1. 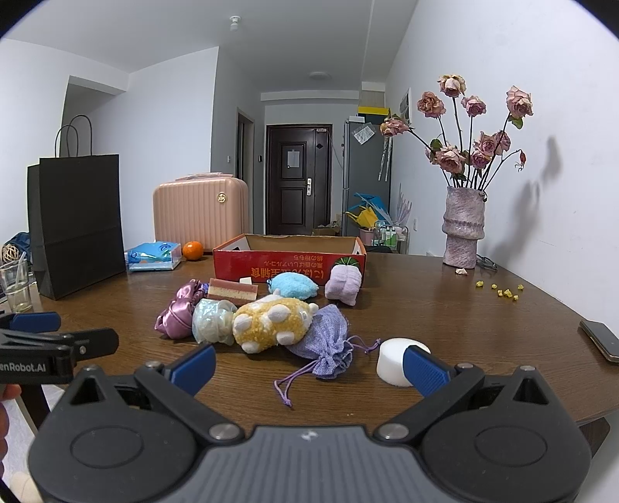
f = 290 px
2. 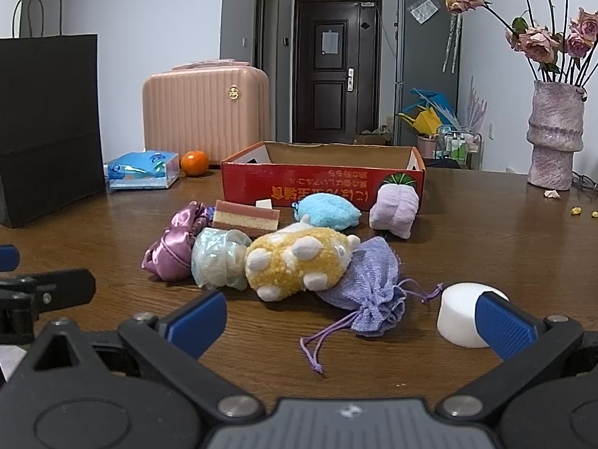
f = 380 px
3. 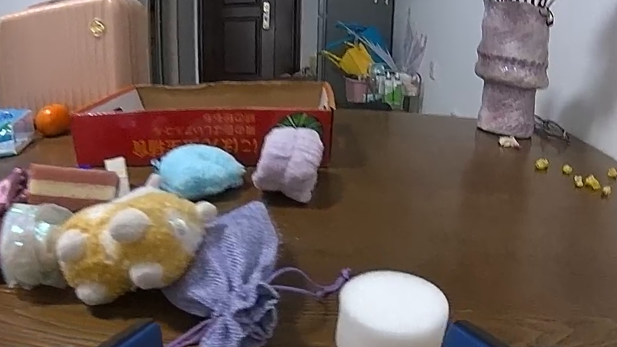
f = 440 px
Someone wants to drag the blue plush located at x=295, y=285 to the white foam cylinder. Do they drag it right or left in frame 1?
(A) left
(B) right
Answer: B
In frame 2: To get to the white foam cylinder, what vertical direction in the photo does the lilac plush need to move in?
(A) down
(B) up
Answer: A
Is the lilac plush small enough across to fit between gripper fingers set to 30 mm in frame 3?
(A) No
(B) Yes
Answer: A
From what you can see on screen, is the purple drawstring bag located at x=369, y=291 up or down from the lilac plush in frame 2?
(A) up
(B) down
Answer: B
